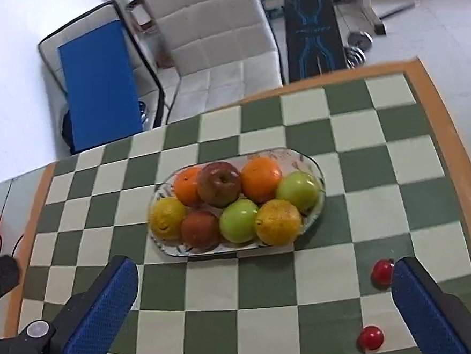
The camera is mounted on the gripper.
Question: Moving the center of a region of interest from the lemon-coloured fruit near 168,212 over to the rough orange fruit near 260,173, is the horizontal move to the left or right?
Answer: Right

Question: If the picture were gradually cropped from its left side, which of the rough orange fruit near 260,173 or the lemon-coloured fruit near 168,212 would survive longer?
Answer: The rough orange fruit

